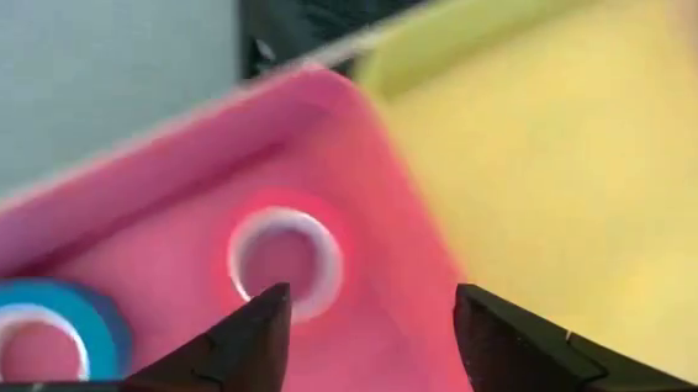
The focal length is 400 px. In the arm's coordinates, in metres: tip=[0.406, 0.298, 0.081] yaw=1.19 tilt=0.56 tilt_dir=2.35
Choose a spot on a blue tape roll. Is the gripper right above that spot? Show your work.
Blue tape roll: pixel (25, 296)
Where the gripper would land: (321, 293)
Gap right in the picture ~ -0.105 m
Gap up in the picture ~ 0.000 m
Picture right, in the arm's axes = (cos(yaw), sin(yaw)) = (cos(1.19), sin(1.19)) = (0.372, 0.928)
Picture up, in the arm's axes = (-sin(yaw), cos(yaw)) = (-0.928, 0.372)
Move = gap right * picture right + gap up * picture up = -0.105 * (0.372, 0.928) + 0.000 * (-0.928, 0.372) = (-0.039, -0.097) m
Target = tip + move = (0.406, 0.298) + (-0.039, -0.097) = (0.367, 0.201) m
Distance to move = sqrt((-0.039)**2 + (-0.097)**2) = 0.105 m
Lined up (within 0.02 m)? 0.105 >= 0.02, so no
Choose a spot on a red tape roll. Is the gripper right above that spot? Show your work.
Red tape roll: pixel (289, 220)
Where the gripper would land: (321, 293)
Gap right in the picture ~ -0.015 m
Gap up in the picture ~ 0.030 m
Picture right, in the arm's axes = (cos(yaw), sin(yaw)) = (cos(1.19), sin(1.19)) = (0.372, 0.928)
Picture up, in the arm's axes = (-sin(yaw), cos(yaw)) = (-0.928, 0.372)
Move = gap right * picture right + gap up * picture up = -0.015 * (0.372, 0.928) + 0.030 * (-0.928, 0.372) = (-0.033, -0.003) m
Target = tip + move = (0.406, 0.298) + (-0.033, -0.003) = (0.373, 0.295) m
Distance to move = sqrt((-0.033)**2 + (-0.003)**2) = 0.033 m
Lined up (within 0.02 m)? 0.033 >= 0.02, so no
